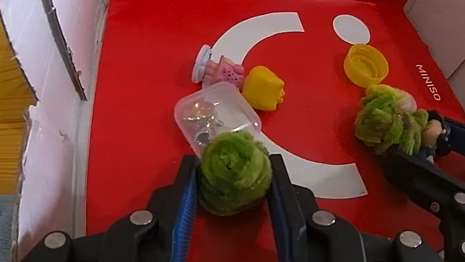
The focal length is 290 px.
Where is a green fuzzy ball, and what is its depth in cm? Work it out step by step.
Pixel: (236, 168)
Edge pixels: (200, 173), (271, 173)
Span in the image = 271 - 200 = 71 px
Real span: about 2.6 cm
Depth = focal length * real span / span in the image = 290 * 2.6 / 71 = 10.6 cm
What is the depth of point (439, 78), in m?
0.196
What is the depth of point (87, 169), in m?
0.122
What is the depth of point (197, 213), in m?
0.118
